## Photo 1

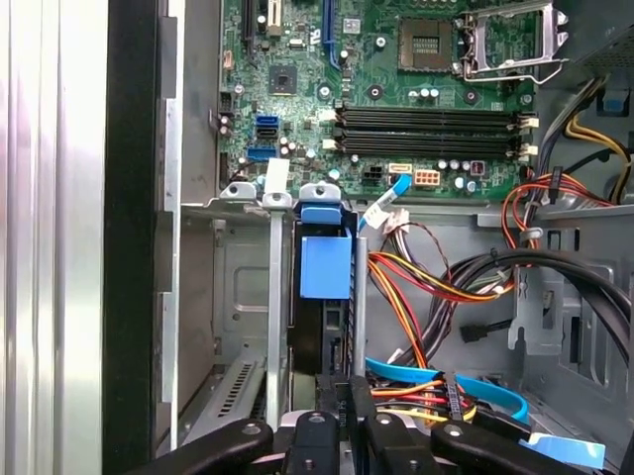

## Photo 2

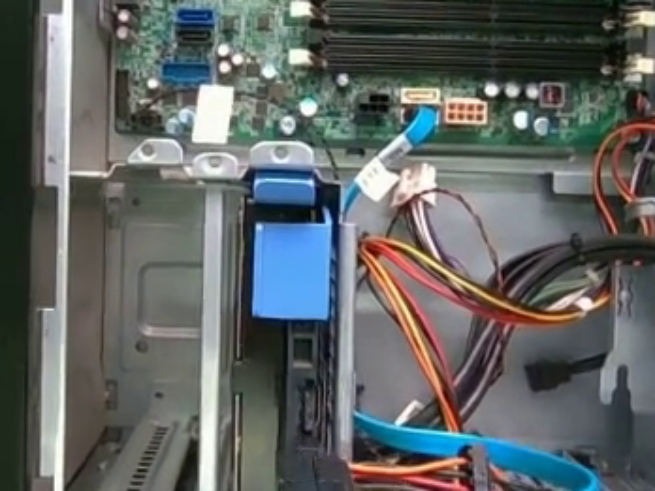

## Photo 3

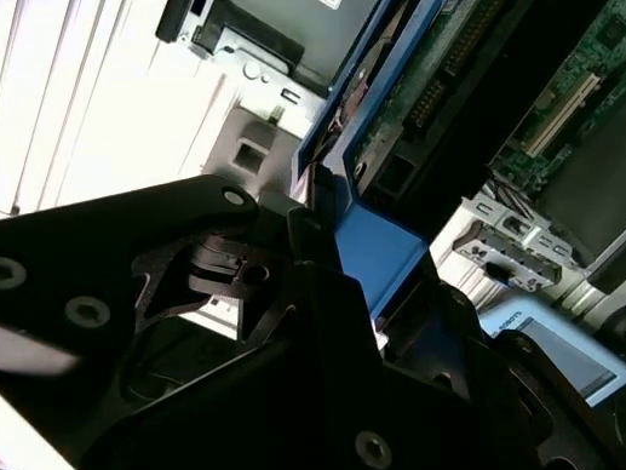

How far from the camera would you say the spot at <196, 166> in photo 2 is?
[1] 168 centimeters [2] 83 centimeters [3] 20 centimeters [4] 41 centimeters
[3]
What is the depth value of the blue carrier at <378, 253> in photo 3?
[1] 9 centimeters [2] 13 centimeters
[2]
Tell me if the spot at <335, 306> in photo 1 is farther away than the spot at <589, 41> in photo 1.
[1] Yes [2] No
[2]
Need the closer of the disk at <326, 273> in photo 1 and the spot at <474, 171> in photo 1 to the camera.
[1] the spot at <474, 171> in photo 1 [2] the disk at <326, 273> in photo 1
[2]
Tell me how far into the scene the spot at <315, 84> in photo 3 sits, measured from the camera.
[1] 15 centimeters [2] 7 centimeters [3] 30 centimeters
[3]
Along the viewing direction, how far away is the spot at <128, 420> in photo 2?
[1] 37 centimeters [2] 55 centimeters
[1]
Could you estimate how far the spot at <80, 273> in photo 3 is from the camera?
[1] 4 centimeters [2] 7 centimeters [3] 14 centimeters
[2]
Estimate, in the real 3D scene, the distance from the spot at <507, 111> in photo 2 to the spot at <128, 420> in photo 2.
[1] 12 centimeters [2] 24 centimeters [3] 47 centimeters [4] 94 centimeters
[2]
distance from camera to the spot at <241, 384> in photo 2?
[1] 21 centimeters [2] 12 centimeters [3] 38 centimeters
[1]
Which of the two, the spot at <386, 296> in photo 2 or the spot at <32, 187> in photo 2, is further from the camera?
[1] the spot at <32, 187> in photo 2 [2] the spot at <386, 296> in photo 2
[2]
